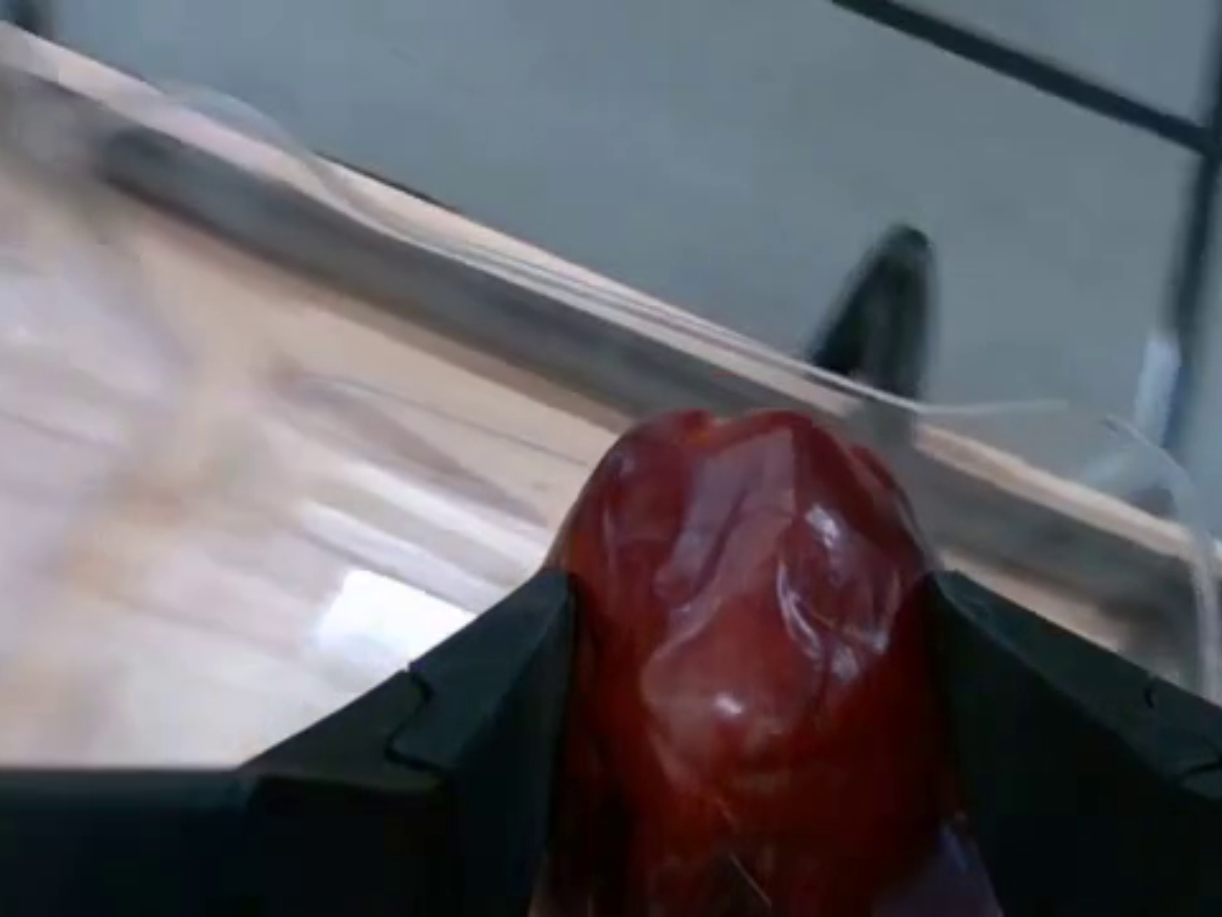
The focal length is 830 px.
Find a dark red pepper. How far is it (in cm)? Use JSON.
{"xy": [757, 788], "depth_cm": 8.2}
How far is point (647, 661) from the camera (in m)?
0.088
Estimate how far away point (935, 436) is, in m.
0.255
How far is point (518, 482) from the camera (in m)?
0.267
